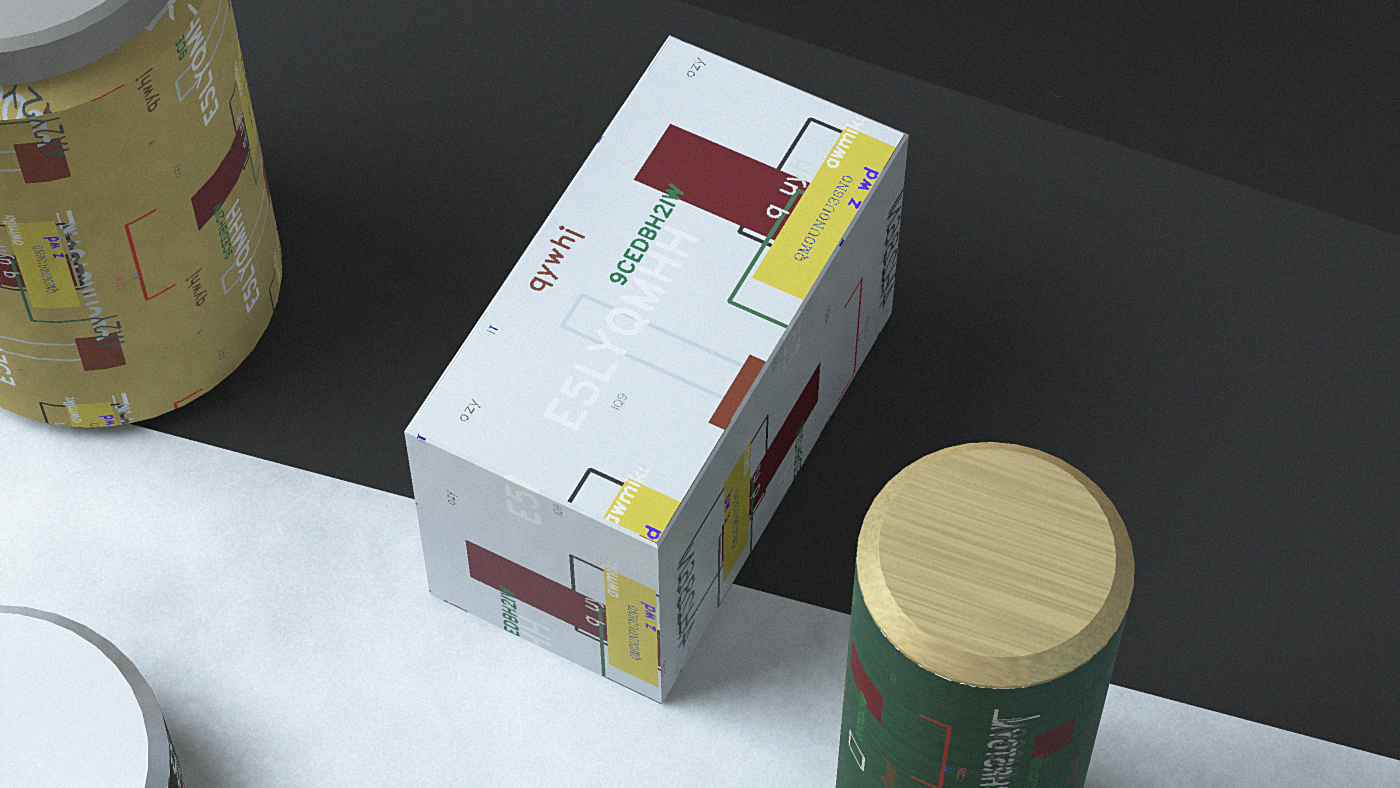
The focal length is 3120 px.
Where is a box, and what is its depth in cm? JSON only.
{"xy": [658, 366], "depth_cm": 68.1}
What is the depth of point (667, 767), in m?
0.714
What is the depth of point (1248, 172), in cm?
189.1
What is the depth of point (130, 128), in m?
0.667
